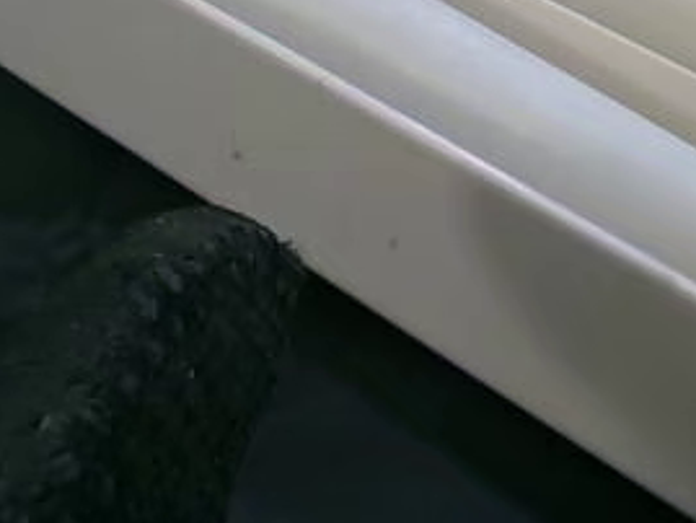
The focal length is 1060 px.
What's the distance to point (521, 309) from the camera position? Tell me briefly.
About 140 millimetres from the camera.
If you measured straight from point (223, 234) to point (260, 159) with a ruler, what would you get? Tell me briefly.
Just about 66 millimetres.
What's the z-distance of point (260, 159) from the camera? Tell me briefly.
155 millimetres from the camera.
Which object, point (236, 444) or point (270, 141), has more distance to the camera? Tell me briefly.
It would be point (270, 141).
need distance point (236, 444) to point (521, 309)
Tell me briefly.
60 millimetres or so.
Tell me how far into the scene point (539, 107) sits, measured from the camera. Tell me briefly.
Its depth is about 137 millimetres.
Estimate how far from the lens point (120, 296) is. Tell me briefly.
I'd say 79 millimetres.
